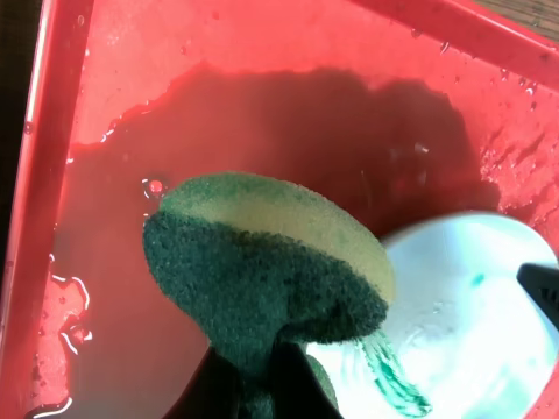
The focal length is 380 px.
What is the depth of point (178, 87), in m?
0.162
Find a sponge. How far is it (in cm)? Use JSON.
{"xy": [270, 265], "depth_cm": 7.6}
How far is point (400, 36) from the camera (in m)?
0.181
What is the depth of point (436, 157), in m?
0.204
